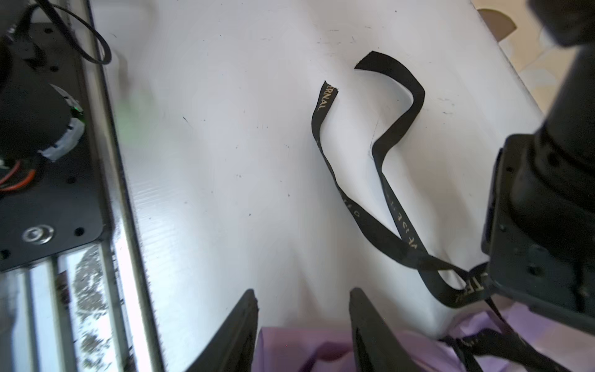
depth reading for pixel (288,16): 30.3 cm
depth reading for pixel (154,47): 23.1 cm
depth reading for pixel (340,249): 22.5 cm
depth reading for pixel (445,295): 23.4 cm
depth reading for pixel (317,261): 21.4 cm
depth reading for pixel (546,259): 10.5 cm
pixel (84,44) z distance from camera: 20.7 cm
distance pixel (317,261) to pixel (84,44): 31.0 cm
